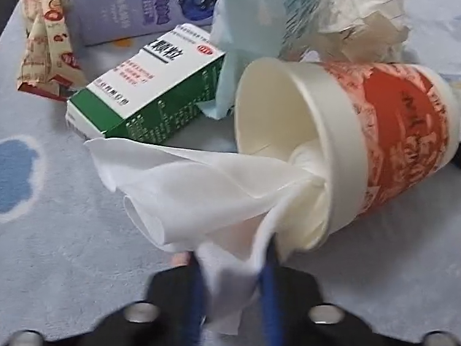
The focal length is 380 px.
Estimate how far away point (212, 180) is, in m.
0.12
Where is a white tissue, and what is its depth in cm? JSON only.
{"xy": [196, 182], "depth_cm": 12.4}
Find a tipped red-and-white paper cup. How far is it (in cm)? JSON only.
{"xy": [362, 134], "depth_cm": 11.7}
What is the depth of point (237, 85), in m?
0.16
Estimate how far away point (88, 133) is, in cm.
16.1
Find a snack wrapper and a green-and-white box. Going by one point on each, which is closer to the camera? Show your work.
Snack wrapper: at (46, 42), depth ≈ 19.1 cm
Green-and-white box: at (145, 91), depth ≈ 16.7 cm
Depths: 16.7 < 19.1
Answer: green-and-white box
